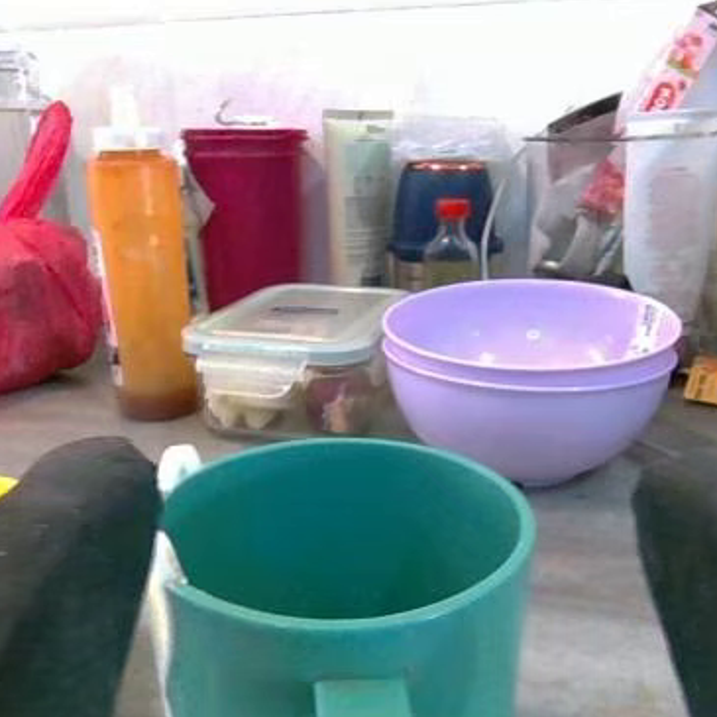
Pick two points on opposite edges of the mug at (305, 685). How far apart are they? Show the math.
Real span ≈ 7.1 cm
Endpoints: (164, 685), (515, 685)
Span in the image = 515 - 164 = 351 px
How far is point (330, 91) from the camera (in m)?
0.638
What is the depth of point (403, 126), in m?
0.604
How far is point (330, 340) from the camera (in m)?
0.412
